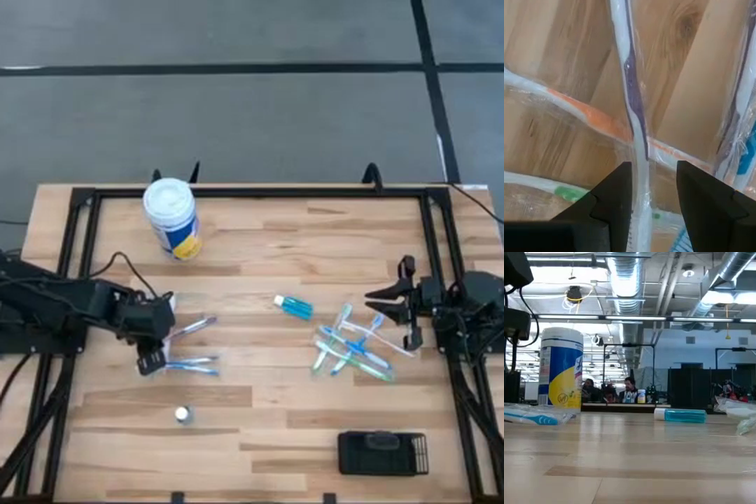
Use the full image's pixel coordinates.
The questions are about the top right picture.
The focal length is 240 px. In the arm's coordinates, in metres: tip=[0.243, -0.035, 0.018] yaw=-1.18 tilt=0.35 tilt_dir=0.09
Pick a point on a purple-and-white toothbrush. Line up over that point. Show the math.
Purple-and-white toothbrush: at (633, 101)
Where the gripper would land: (647, 156)
Offset right in the image ~ -0.008 m
Offset up in the image ~ 0.033 m
Image right, in the arm's axes = (cos(yaw), sin(yaw)) = (cos(-1.18), sin(-1.18)) = (0.381, -0.925)
Image up, in the arm's axes = (-sin(yaw), cos(yaw)) = (0.925, 0.381)
Move = offset right * image right + offset up * image up = -0.008 * (0.381, -0.925) + 0.033 * (0.925, 0.381) = (0.027, 0.020) m
New position = tip + move = (0.243, -0.035) + (0.027, 0.020) = (0.270, -0.015) m
Distance to move = sqrt(0.027**2 + 0.020**2) = 0.034 m
Lined up before the move (within 0.02 m)? 0.034 >= 0.02, so no
